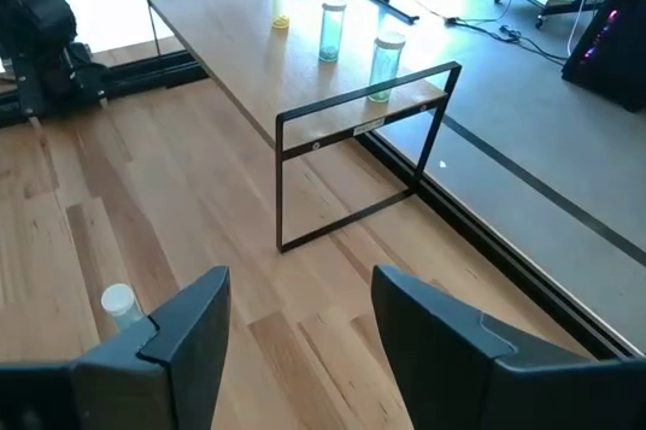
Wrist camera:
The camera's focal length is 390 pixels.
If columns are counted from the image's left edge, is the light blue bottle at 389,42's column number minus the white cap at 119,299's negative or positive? Positive.
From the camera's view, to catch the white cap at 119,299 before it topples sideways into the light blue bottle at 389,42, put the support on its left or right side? Right.
